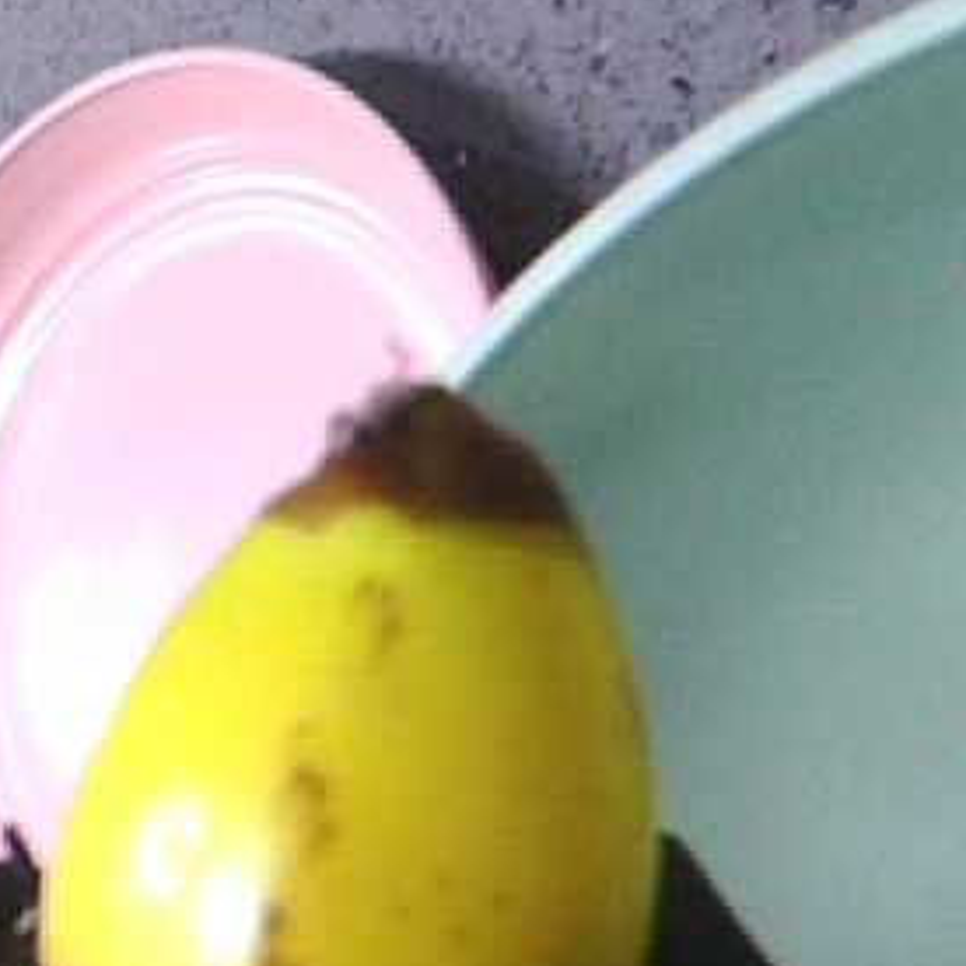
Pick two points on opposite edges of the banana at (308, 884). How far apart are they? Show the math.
Physical span: about 3.3 cm
Endpoints: (45, 876), (654, 896)
Apparent span = sqrt((654 - 45)^2 + (896 - 876)^2) = 609 px
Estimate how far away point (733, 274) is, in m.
0.15
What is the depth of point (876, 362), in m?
0.16
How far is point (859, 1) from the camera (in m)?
0.25
